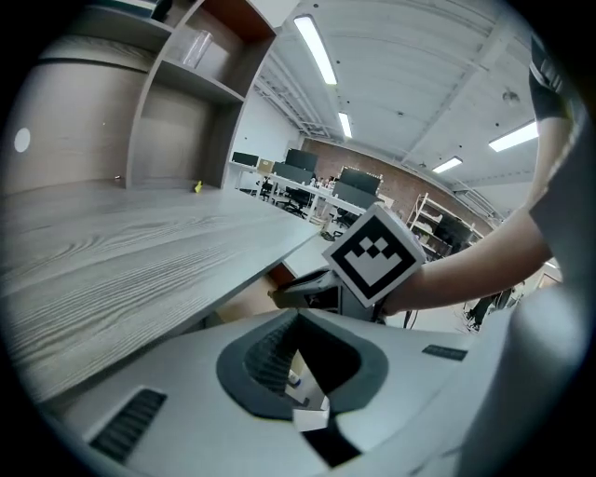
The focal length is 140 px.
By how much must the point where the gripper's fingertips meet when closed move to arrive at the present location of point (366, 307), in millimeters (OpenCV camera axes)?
(52, 10, -4)

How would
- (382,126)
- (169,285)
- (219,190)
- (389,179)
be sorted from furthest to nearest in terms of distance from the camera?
(389,179) → (382,126) → (219,190) → (169,285)

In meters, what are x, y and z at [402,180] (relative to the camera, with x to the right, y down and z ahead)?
(3.378, -1.727, 3.710)

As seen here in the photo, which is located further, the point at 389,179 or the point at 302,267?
the point at 389,179

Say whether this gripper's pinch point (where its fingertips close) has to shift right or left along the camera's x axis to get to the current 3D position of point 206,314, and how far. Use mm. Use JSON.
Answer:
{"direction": "left", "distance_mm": 72}

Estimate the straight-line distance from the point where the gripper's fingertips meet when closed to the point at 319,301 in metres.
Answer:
0.05

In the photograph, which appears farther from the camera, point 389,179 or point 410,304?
point 389,179

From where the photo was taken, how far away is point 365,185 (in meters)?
1.95

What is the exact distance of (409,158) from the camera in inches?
129.75

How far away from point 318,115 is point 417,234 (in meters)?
4.57

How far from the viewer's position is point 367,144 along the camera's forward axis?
3809mm

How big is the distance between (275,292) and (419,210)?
4922mm

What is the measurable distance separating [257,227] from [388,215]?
0.19 m

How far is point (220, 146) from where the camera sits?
0.35 m

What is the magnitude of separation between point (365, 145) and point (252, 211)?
16.698 ft

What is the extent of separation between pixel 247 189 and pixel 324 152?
9.545 ft

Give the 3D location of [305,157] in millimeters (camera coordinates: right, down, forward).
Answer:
(159, -1339, 2282)

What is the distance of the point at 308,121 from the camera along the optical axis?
3661 millimetres

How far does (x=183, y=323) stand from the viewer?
0.07 m

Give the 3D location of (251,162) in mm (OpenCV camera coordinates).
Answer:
(-919, -1472, 2630)

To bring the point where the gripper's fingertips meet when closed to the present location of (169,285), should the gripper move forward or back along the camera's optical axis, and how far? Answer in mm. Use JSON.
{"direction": "back", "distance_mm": 31}

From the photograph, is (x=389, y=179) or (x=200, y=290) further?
(x=389, y=179)

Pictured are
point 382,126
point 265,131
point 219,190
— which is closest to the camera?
point 219,190

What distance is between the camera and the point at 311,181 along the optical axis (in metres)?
2.32

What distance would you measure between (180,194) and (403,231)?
0.37 m

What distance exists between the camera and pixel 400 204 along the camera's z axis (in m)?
3.90

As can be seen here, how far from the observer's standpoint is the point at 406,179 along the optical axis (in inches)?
143.94
